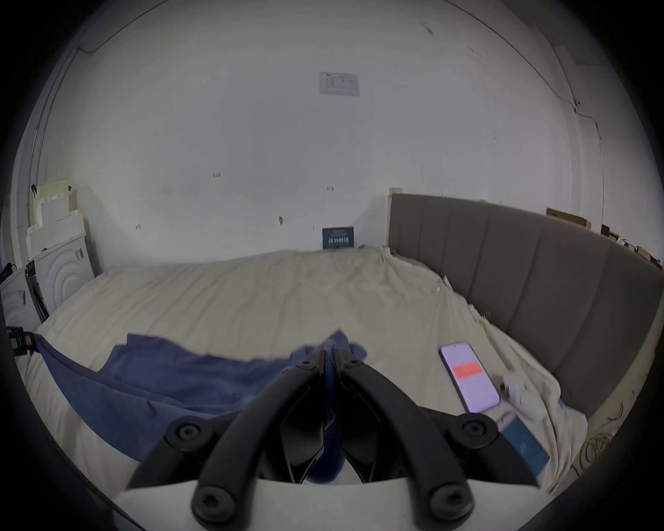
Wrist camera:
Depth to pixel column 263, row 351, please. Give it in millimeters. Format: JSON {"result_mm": 378}
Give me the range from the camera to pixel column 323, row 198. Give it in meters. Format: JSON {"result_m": 1.010}
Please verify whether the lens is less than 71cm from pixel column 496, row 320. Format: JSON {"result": true}
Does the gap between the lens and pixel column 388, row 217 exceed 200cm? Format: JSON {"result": false}
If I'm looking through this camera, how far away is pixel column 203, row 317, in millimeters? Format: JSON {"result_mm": 472}
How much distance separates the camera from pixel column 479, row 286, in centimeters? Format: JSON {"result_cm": 42.6}
